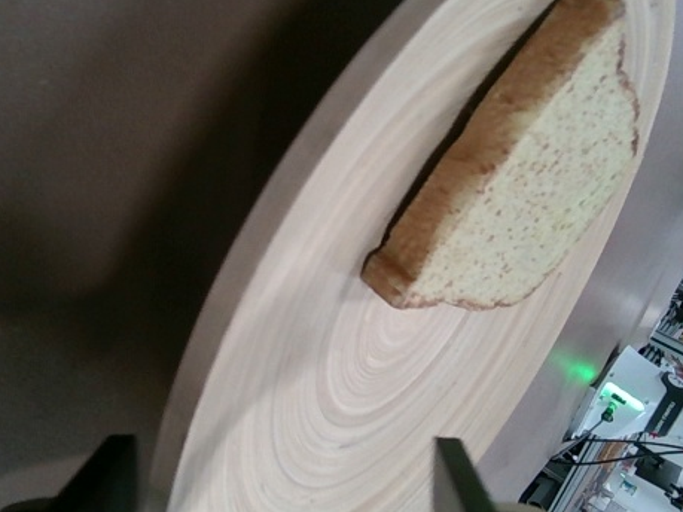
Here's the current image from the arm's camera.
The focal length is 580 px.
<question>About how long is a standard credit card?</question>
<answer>About 8.6 centimetres.</answer>
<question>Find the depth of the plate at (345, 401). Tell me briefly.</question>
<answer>Roughly 239 mm from the viewpoint.</answer>
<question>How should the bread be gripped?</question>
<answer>Gently, without squashing it.</answer>
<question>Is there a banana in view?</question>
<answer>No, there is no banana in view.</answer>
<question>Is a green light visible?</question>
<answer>Yes, a green light is glowing in the background.</answer>
